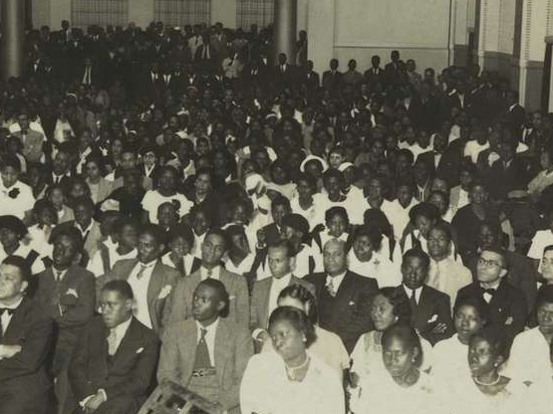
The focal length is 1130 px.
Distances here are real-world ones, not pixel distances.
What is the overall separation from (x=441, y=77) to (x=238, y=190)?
9.38 m

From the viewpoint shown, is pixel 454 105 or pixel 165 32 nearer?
pixel 454 105

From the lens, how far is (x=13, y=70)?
2361cm

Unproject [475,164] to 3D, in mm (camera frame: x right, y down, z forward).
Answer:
(2247, -478, 12825)

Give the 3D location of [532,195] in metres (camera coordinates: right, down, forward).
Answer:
(2.76, -0.12, 12.25)

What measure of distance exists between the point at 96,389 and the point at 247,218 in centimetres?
341

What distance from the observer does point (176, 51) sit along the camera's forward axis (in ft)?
82.8

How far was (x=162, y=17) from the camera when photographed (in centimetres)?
3307

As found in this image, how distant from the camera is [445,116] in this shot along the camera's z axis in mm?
17390

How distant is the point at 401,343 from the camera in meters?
6.23

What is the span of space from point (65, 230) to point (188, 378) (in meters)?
2.26

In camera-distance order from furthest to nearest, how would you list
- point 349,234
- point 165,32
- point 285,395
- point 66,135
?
point 165,32, point 66,135, point 349,234, point 285,395

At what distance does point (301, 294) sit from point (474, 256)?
272 centimetres

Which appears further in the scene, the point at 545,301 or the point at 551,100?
the point at 551,100

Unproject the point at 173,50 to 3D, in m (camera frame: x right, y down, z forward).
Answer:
(-2.32, -3.54, 25.57)

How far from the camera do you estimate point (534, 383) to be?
646 centimetres

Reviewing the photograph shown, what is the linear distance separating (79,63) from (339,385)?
18.6 meters

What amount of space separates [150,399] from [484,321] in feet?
7.11

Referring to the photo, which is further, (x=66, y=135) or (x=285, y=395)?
(x=66, y=135)

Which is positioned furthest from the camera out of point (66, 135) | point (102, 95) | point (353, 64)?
point (353, 64)

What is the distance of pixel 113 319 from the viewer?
23.4 feet

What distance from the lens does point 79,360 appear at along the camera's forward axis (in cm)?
734

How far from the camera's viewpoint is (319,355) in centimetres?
716
